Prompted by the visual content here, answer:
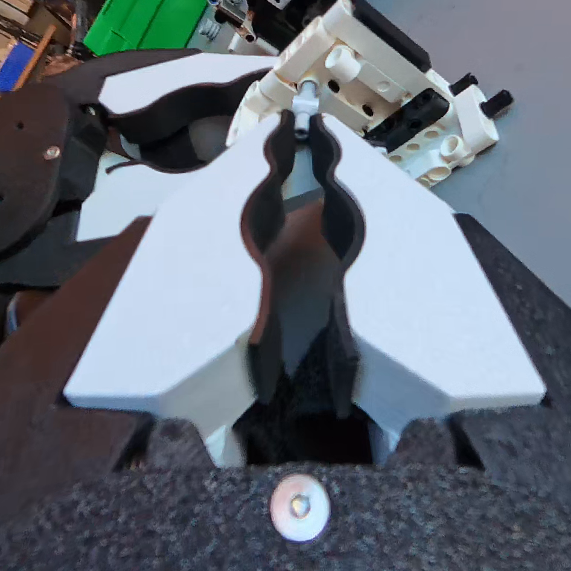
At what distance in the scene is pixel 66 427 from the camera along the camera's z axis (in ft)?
0.223

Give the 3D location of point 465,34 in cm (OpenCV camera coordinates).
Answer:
(6.7, -9.3, 15.9)

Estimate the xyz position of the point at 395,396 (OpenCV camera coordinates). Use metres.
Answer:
(0.016, 0.014, 0.073)

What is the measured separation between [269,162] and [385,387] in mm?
57

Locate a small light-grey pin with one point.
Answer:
[305, 107]

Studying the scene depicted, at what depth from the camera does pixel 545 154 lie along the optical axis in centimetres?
12.1

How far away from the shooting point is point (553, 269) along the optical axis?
4.44 inches

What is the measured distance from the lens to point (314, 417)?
0.531ft

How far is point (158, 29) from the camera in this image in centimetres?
54.9

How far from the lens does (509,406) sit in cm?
6.7

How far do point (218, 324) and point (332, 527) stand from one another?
3.2cm

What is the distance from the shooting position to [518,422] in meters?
0.065

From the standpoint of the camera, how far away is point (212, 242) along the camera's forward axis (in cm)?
9.0
